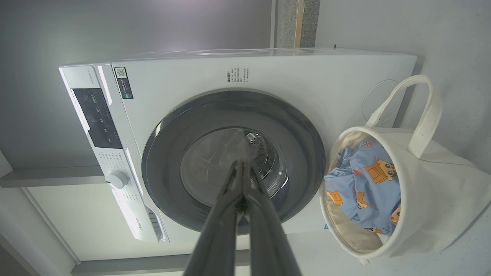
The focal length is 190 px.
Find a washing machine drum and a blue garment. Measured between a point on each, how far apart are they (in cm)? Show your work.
Washing machine drum: pixel (231, 125), depth ~ 44.6 cm
Blue garment: pixel (362, 182), depth ~ 39.0 cm
Offset across the image ~ 30.4 cm
Depth offset = 44.6 - 39.0 = 5.6 cm
Distance = sqrt(offset across the image**2 + depth offset**2) = sqrt(30.4**2 + 5.6**2) = 30.9 cm
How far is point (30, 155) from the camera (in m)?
1.44
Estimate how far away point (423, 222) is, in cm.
32.5
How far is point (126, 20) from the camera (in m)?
1.17
